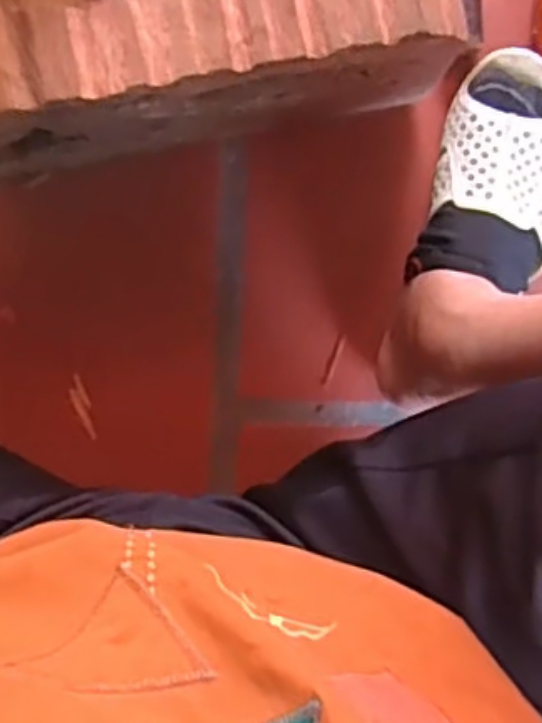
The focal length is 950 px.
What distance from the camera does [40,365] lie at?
2.194 feet

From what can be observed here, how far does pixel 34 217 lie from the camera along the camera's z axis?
0.66 m

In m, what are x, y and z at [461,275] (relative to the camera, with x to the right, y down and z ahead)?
(0.114, -0.052, 0.563)

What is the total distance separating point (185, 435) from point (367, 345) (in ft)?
0.47

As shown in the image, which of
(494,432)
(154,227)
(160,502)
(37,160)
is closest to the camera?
(494,432)

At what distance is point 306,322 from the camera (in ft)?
2.17

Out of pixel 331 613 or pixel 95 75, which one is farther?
pixel 95 75

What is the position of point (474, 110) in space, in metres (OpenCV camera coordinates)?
(0.132, -0.162, 0.602)

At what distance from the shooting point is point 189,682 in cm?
31.9

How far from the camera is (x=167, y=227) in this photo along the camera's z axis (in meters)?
0.66

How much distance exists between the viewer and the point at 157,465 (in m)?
0.68

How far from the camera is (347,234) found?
64.9cm

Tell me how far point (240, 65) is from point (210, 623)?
0.24 meters

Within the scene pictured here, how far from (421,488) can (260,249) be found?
0.30 metres

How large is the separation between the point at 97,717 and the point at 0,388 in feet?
1.30

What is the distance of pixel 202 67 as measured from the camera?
0.42 m

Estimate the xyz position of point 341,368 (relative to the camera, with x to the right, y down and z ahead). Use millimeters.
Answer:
(50, 5, 670)

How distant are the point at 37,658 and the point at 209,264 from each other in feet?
1.24

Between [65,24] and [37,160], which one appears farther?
[37,160]

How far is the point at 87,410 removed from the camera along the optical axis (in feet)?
2.21

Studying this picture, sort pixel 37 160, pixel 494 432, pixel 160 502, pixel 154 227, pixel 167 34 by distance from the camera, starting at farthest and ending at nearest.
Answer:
pixel 154 227
pixel 37 160
pixel 160 502
pixel 167 34
pixel 494 432

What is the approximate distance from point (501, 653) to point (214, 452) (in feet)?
1.15

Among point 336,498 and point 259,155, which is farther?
point 259,155
